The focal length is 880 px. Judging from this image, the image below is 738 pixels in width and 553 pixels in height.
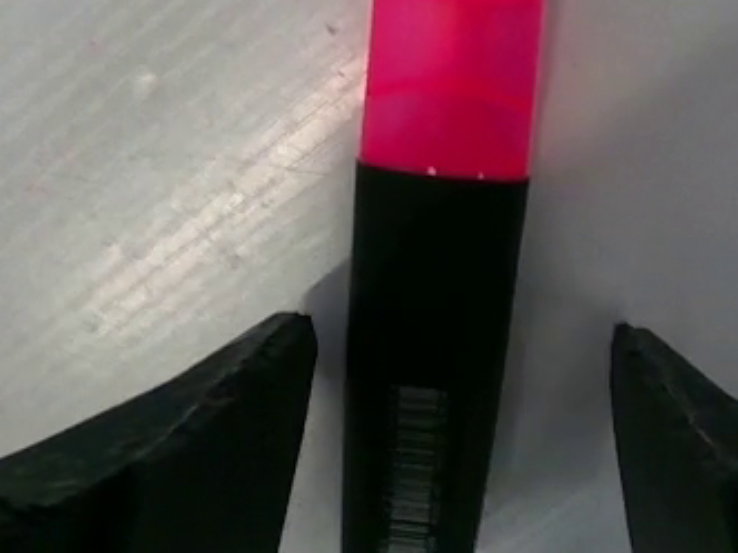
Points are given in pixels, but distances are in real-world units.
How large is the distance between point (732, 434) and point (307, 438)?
0.088 metres

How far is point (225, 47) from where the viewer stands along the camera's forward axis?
0.488 feet

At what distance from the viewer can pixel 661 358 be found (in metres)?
0.120

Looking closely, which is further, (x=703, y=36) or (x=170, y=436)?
(x=703, y=36)

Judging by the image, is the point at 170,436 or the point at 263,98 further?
the point at 263,98

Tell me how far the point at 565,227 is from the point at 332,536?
7.2 cm

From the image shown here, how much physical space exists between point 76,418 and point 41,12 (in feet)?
0.237

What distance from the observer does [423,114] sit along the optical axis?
0.131 metres

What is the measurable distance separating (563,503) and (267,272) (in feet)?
0.221

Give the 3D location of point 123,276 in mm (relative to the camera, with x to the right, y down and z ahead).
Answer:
(-43, 0, 161)

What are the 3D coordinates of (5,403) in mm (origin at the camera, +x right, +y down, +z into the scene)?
(-66, 23, 171)

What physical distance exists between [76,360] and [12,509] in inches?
3.74

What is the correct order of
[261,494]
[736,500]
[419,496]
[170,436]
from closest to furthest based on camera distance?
[736,500] < [170,436] < [261,494] < [419,496]

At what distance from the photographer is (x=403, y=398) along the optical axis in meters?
0.144

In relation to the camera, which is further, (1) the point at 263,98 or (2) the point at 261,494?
(1) the point at 263,98

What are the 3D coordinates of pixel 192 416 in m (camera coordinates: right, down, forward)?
(-0.020, 0.016, 0.104)

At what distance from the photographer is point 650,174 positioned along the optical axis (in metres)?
0.141

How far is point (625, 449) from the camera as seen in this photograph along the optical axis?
0.129m

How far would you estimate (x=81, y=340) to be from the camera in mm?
166

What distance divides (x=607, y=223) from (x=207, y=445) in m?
0.076

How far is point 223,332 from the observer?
16.0cm

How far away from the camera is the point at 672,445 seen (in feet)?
0.312

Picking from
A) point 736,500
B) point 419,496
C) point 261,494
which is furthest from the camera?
point 419,496
